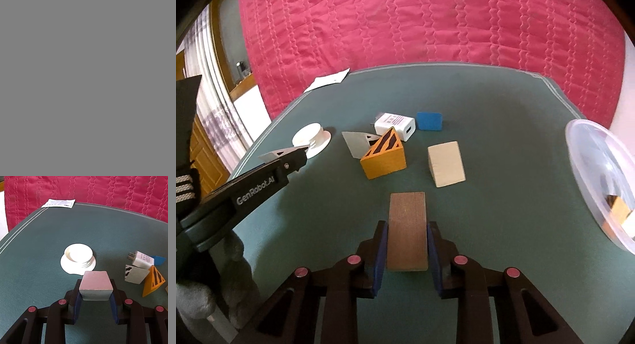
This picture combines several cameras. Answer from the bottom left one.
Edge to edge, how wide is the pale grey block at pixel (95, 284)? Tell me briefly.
Measured across, the pale grey block at pixel (95, 284) comes to 3.1 centimeters.
